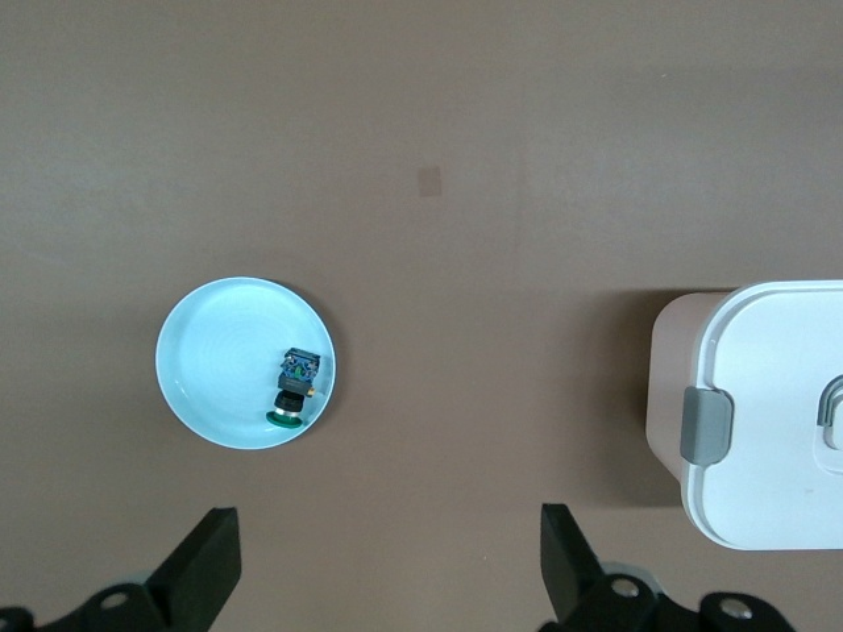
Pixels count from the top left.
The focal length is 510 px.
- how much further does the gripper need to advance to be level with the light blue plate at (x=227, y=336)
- 37.7cm
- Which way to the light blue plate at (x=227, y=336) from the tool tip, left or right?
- left
